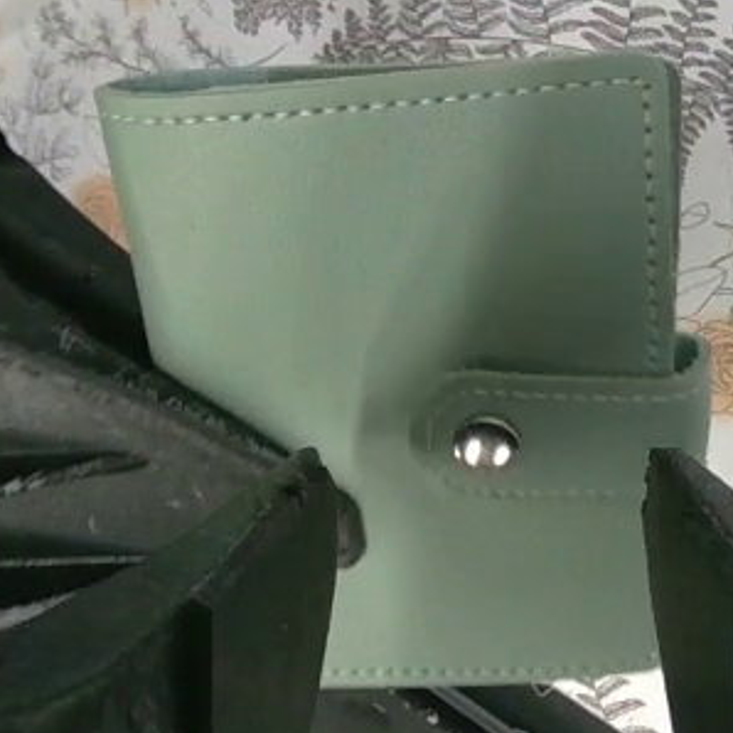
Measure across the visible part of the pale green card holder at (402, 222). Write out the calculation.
Actual size ≈ 7.4 cm
Edge pixels: (202, 393), (696, 343)
Size in pixels = √((696 − 202)² + (393 − 343)²) = 497 px
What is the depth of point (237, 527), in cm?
11.1
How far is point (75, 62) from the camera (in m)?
0.424
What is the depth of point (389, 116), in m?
0.132
